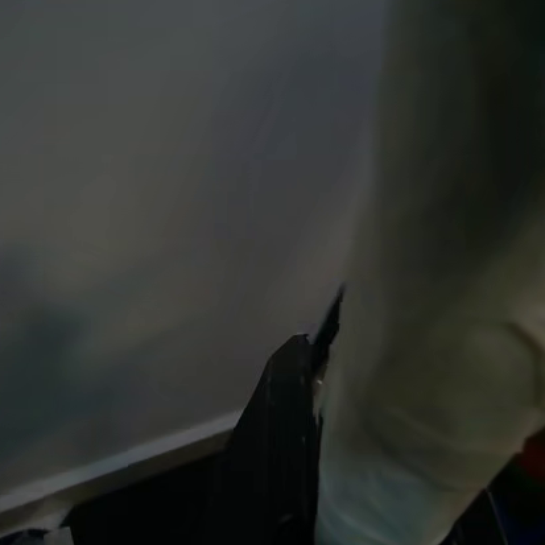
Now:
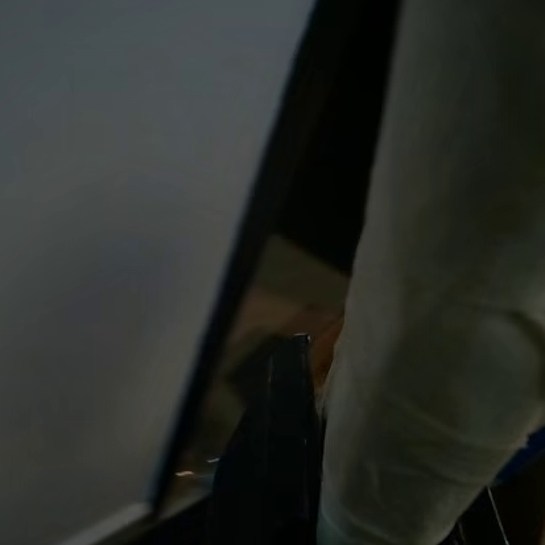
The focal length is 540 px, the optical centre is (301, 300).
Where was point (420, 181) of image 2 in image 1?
on the gripper
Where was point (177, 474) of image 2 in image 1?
hidden
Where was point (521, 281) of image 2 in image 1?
on the gripper
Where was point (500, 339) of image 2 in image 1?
on the gripper
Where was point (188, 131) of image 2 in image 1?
out of view
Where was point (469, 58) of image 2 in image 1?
on the gripper
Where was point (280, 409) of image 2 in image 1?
on the gripper
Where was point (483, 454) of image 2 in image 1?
on the gripper
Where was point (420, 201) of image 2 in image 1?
on the gripper
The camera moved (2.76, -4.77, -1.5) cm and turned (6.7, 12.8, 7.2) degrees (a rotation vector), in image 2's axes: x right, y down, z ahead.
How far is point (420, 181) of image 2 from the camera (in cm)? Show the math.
Same point in image 1: it moves with the camera, so can't triangulate
Estimated depth ≈ 5.1 cm
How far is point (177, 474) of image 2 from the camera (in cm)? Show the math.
Same point in image 1: hidden, so can't triangulate
Estimated depth ≈ 68.5 cm
